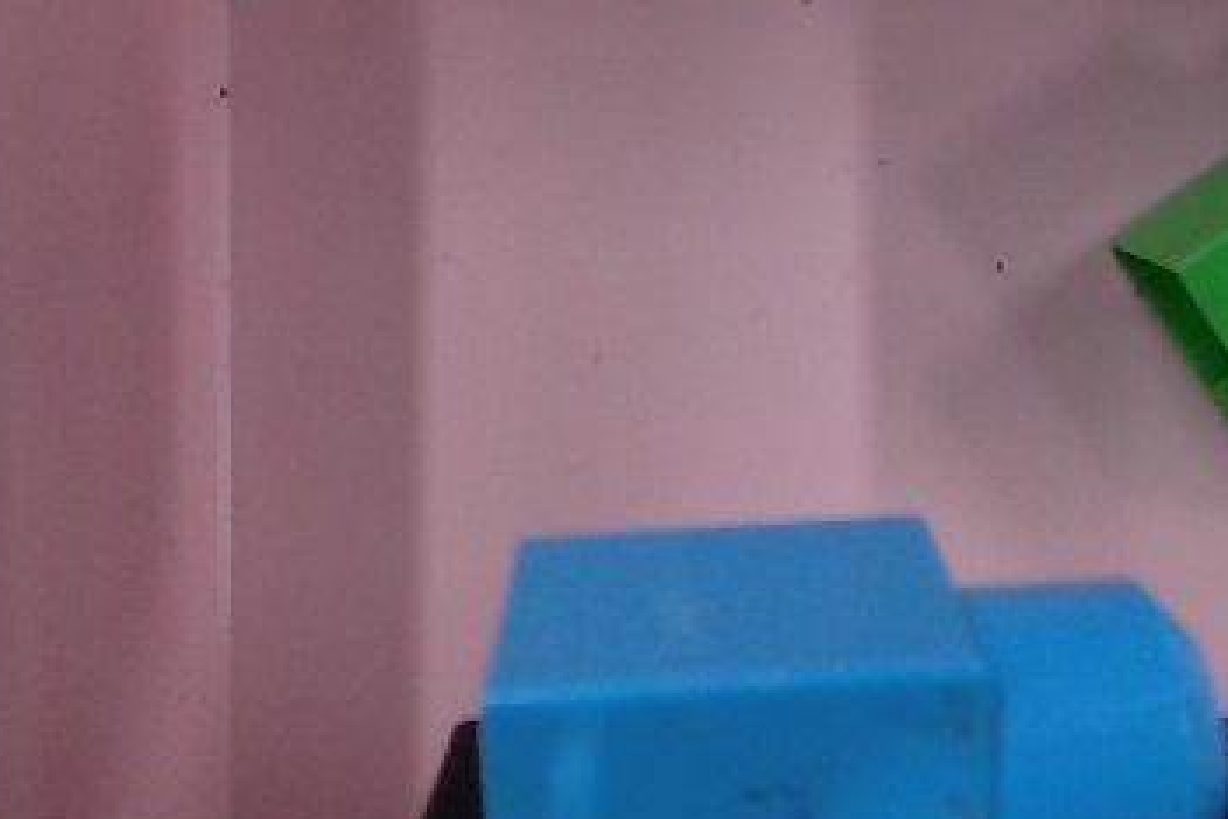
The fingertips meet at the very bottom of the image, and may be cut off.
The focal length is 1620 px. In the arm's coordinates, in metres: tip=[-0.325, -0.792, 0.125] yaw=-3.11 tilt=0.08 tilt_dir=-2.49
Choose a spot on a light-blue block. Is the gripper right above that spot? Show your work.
Light-blue block: at (732, 719)
Spot straight below the gripper: (873, 784)
Offset right in the image ≈ -0.014 m
Offset up in the image ≈ 0.020 m
Image right, in the arm's axes = (cos(yaw), sin(yaw)) = (cos(-3.11), sin(-3.11)) = (-1.000, -0.032)
Image up, in the arm's axes = (-sin(yaw), cos(yaw)) = (0.032, -1.000)
Move = offset right × image right + offset up × image up = -0.014 × (-1.000, -0.032) + 0.020 × (0.032, -1.000) = (0.015, -0.020) m
Target = tip + move = (-0.325, -0.792) + (0.015, -0.020) = (-0.310, -0.812) m
Length of the move = √(0.015² + (-0.020)²) = 0.025 m
Lined up (within 0.02 m)? 0.025 ≥ 0.02, so no
